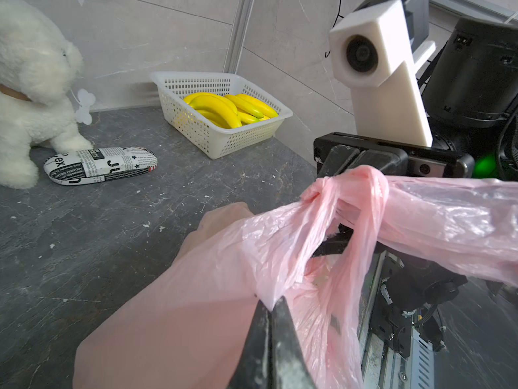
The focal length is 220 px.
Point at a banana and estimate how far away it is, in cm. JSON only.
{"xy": [260, 105], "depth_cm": 67.7}
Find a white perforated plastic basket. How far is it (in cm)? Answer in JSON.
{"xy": [218, 141], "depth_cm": 49.8}
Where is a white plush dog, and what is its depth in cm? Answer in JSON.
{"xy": [14, 108], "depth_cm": 29.7}
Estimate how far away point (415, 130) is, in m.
0.139
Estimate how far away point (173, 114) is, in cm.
55.3
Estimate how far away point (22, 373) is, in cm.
21.1
